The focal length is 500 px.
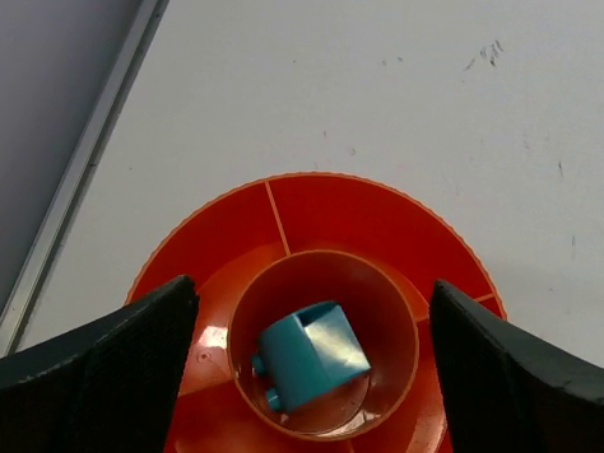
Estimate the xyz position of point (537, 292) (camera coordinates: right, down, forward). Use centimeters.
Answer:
(14.1, 3.9, 29.0)

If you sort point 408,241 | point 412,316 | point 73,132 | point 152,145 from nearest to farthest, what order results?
point 412,316 < point 408,241 < point 152,145 < point 73,132

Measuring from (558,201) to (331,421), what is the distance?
228 millimetres

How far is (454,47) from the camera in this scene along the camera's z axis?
1.209ft

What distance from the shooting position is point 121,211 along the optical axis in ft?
1.00

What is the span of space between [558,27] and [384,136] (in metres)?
0.18

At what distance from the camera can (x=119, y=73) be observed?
36.3cm

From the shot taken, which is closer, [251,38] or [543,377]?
[543,377]

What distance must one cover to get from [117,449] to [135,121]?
0.883ft

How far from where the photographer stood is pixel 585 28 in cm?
38.1

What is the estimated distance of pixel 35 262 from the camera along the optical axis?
0.30m

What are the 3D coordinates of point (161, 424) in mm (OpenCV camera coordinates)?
(-35, 49, 125)

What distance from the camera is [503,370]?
8.3cm

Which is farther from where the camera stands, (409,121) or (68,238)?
(409,121)

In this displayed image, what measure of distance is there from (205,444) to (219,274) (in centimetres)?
6.9

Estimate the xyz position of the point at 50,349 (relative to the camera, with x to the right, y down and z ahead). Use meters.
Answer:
(-0.046, 0.023, 0.094)

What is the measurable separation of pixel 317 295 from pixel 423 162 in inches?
6.75

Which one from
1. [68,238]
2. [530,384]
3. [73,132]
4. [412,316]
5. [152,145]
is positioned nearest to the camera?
[530,384]

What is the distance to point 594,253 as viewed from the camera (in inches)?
11.86

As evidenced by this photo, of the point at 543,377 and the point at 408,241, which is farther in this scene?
the point at 408,241

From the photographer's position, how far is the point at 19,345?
277 mm

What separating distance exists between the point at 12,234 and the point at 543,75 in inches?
14.91

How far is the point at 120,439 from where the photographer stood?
0.10 metres
